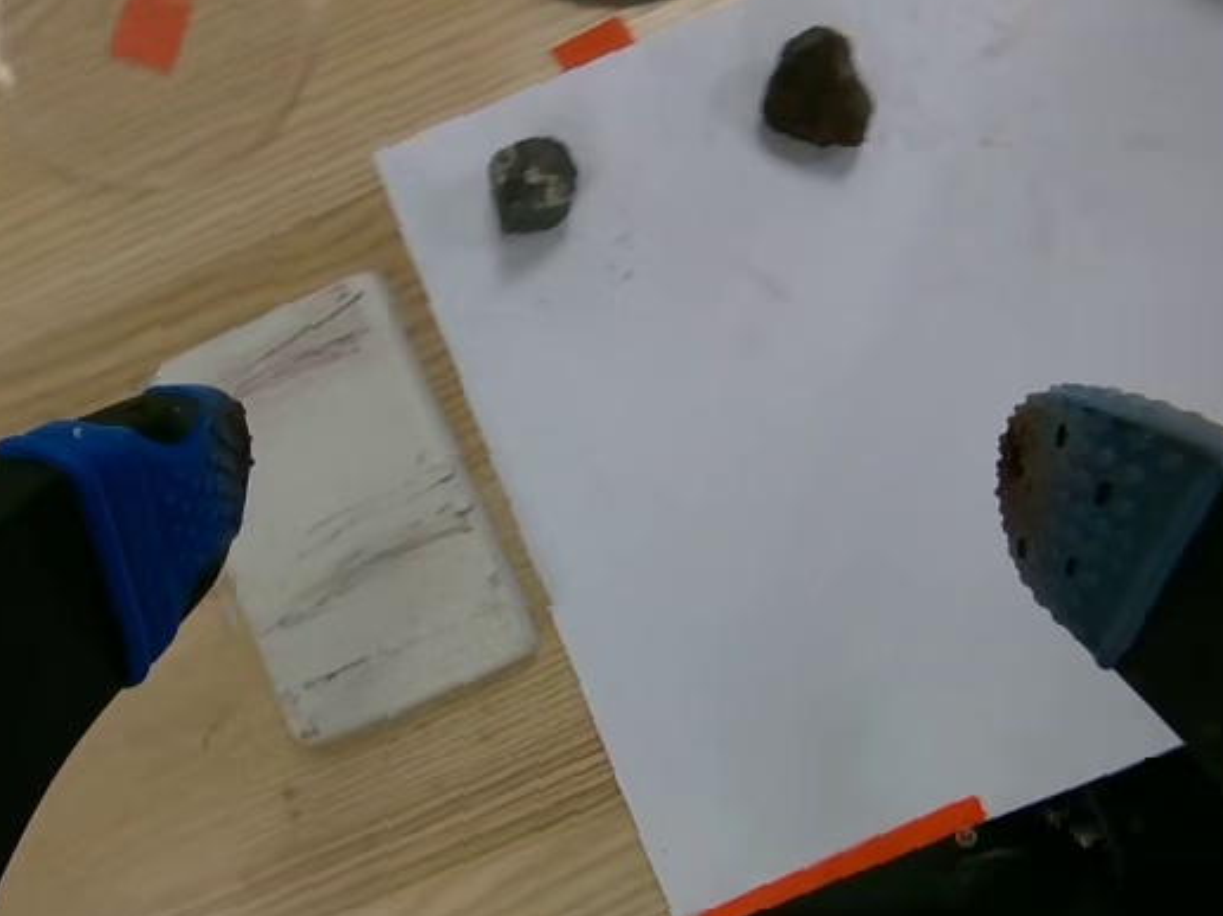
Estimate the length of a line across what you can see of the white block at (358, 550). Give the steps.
Real size ≈ 10.0 cm
Opposite edges: (258, 318), (423, 700)
Size in the image = √((423 - 258)² + (700 - 318)²) = 416 px
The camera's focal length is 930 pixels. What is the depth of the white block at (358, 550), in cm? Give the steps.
Distance = focal length × real size / size in the image = 930 × 10.0 / 416 = 22.4 cm
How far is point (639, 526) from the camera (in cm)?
22.9
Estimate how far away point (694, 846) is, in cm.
22.2
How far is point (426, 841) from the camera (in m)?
0.23
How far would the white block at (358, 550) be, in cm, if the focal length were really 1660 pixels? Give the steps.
Distance = focal length × real size / size in the image = 1660 × 10.0 / 416 = 39.9 cm
